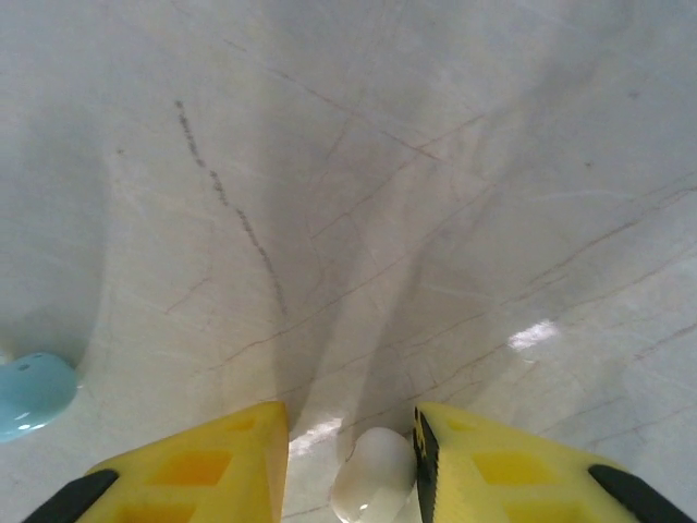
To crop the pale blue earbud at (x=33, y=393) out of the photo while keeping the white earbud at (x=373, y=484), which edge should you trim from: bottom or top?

top

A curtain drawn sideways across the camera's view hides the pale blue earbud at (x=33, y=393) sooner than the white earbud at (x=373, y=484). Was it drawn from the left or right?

left

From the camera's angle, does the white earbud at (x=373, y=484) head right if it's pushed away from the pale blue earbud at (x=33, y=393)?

yes

